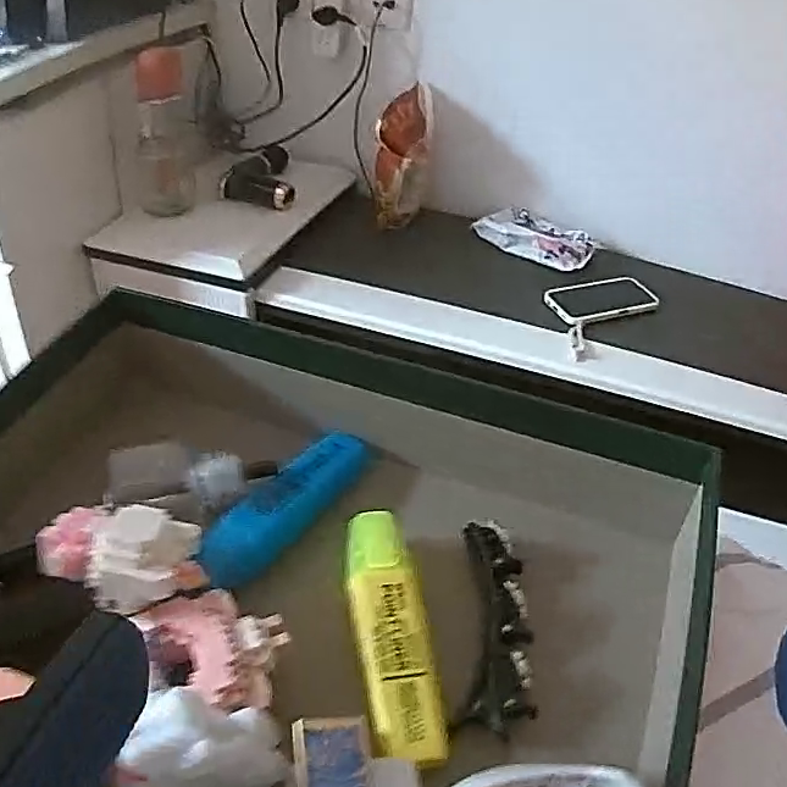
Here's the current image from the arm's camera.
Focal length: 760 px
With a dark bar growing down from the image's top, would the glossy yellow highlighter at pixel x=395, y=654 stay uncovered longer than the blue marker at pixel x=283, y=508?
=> yes
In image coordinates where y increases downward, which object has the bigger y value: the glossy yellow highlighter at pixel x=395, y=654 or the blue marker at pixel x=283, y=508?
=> the glossy yellow highlighter
